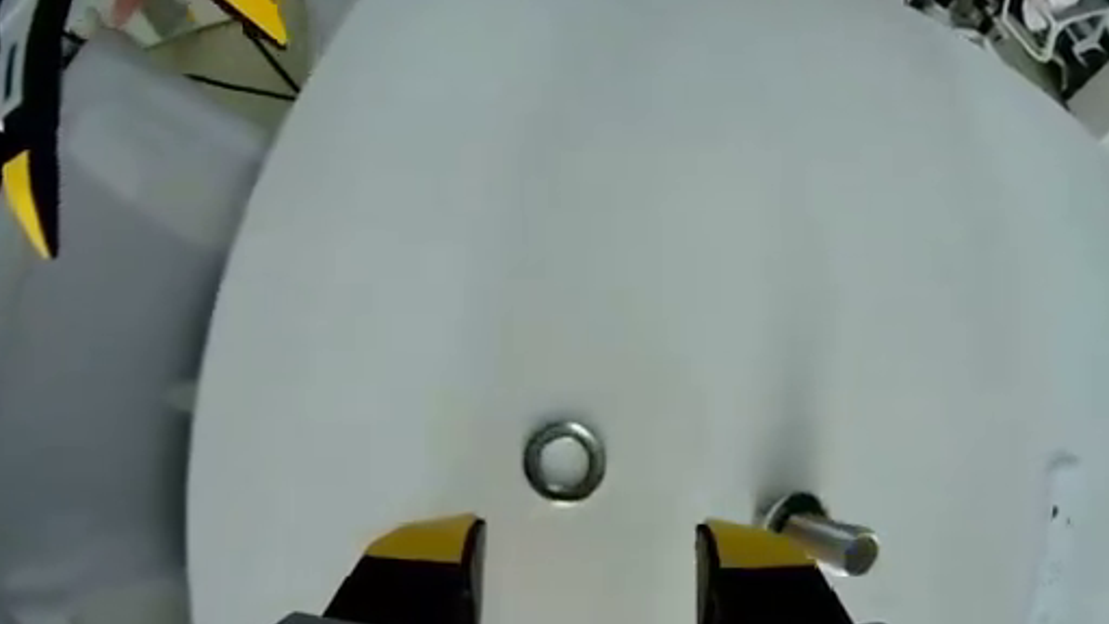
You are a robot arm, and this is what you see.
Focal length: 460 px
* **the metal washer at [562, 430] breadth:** 34 mm
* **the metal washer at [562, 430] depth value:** 194 mm
